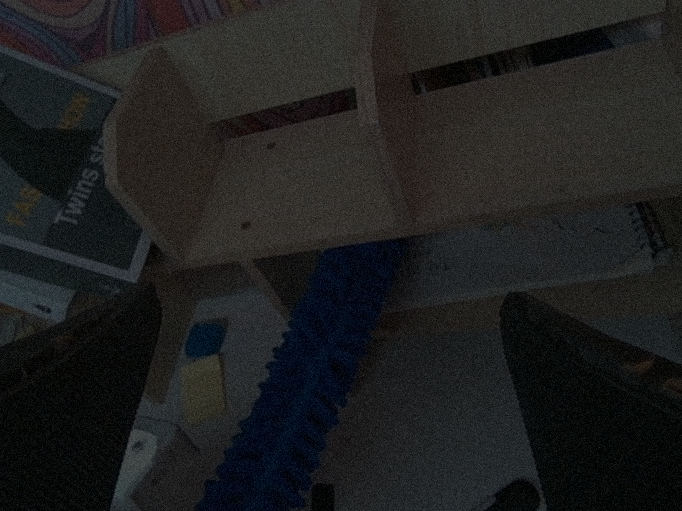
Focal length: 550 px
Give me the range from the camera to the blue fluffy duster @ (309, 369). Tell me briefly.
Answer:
The z-distance from the camera to the blue fluffy duster @ (309, 369) is 0.382 m.
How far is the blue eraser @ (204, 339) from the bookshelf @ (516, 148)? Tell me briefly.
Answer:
The 3D distance between the blue eraser @ (204, 339) and the bookshelf @ (516, 148) comes to 0.468 m.
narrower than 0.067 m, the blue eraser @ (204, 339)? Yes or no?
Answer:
Yes.
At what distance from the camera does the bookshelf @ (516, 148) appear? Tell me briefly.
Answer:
The camera is separated from the bookshelf @ (516, 148) by 0.375 m.
